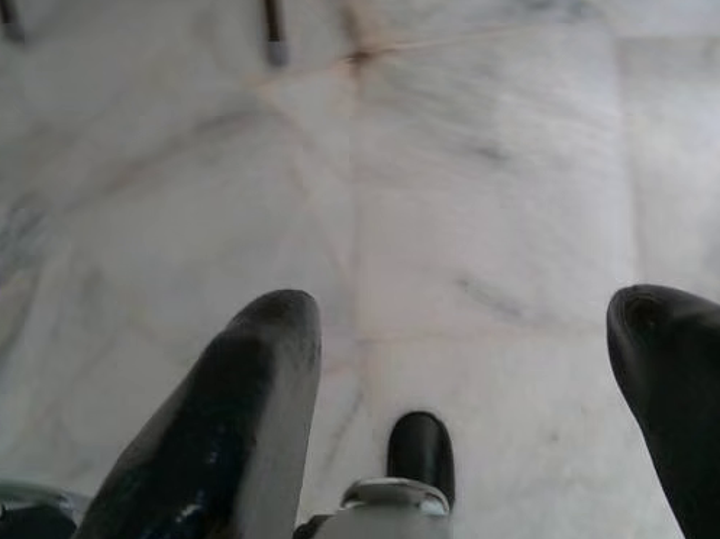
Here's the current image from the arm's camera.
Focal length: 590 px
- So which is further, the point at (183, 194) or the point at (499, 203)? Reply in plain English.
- The point at (183, 194) is further.
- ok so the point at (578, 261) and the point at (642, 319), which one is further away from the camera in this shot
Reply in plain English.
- The point at (578, 261), by depth.
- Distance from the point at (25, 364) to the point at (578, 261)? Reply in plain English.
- roughly 698 millimeters
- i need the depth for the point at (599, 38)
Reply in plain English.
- I'd say 676 millimeters.
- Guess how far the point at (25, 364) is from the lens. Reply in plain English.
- The point at (25, 364) sits about 782 millimeters away.
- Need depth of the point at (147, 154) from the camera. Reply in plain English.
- It's 839 millimeters away.
